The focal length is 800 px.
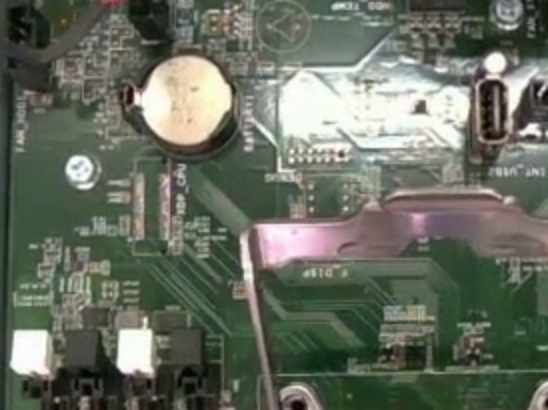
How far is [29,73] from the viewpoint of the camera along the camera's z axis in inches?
7.34

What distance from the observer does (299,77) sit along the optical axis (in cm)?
18.3

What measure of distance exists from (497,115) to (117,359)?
0.304 ft

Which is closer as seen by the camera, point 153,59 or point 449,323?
point 449,323

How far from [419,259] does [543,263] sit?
1.07 inches

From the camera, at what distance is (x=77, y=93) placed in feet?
0.619

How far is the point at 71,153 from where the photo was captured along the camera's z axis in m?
0.186

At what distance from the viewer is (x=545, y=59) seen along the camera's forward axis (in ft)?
0.582

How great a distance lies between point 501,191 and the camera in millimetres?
172

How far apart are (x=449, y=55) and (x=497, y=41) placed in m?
0.011

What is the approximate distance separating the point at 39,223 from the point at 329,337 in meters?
0.068

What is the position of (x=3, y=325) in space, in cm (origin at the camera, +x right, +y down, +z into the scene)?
(-5.8, 2.6, 18.0)

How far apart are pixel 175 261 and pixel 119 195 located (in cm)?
1.9

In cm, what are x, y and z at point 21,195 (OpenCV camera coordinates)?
(-5.5, -0.2, 18.5)

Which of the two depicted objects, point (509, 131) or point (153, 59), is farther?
point (153, 59)

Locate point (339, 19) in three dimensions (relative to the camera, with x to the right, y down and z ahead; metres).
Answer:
(0.015, -0.042, 0.185)

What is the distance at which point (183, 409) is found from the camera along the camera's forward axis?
6.63 inches

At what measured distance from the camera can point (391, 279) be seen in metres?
0.171

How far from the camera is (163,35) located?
18.6cm

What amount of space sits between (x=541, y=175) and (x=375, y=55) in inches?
1.81

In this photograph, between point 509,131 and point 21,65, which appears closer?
point 509,131
